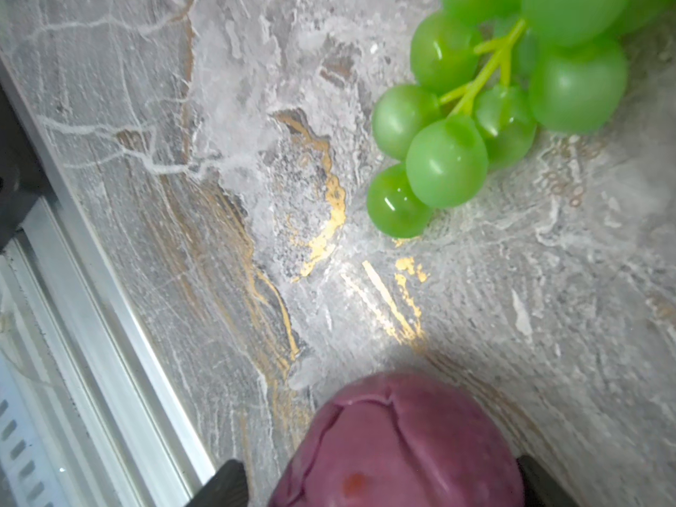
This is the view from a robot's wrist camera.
The camera sees the small matte purple ball located at (393, 492) at a depth of 6 cm.
The range from the camera to point (24, 389) is 19 cm.
Between point (71, 445) and point (381, 290), the one lying at greater depth is point (71, 445).
Relative to the camera, point (198, 6) is deeper than point (675, 496) by 6 cm.
